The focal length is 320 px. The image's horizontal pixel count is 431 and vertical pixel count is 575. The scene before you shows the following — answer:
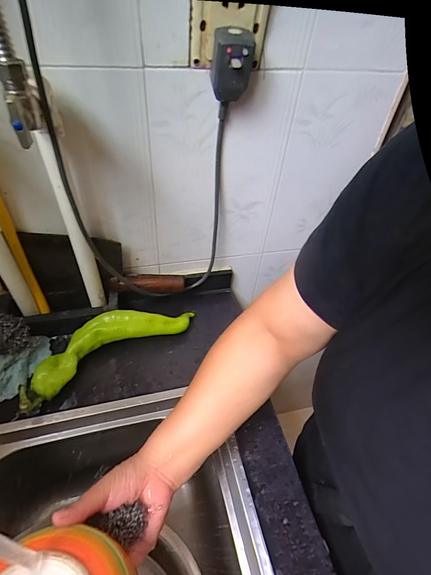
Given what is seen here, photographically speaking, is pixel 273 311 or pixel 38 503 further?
pixel 38 503

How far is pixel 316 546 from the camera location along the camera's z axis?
0.368 meters

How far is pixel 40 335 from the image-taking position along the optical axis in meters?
0.523

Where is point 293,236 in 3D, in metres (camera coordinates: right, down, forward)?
(0.146, -0.096, 0.601)

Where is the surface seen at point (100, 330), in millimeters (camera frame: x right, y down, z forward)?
(-178, 67, 495)

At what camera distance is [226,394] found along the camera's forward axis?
1.174 ft

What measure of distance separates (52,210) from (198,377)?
1.040ft

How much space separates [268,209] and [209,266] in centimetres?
14.7

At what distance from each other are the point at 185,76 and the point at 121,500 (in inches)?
18.41

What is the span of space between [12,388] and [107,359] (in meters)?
0.135

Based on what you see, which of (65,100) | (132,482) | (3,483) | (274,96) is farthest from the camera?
(3,483)

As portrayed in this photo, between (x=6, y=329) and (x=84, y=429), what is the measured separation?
181 mm

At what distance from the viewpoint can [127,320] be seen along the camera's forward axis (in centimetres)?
51.1

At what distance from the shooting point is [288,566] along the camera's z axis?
354mm

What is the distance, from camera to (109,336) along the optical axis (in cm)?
50.2

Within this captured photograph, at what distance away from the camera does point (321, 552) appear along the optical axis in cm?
36.5

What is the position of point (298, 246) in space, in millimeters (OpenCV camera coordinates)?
(161, -80, 621)

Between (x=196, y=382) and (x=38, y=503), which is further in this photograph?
(x=38, y=503)

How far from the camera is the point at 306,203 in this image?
0.555 meters

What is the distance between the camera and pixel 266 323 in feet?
1.181

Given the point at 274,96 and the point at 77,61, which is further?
the point at 274,96

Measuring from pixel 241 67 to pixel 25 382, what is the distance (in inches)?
19.94

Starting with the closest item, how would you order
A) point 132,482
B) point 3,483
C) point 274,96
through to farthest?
point 132,482
point 274,96
point 3,483
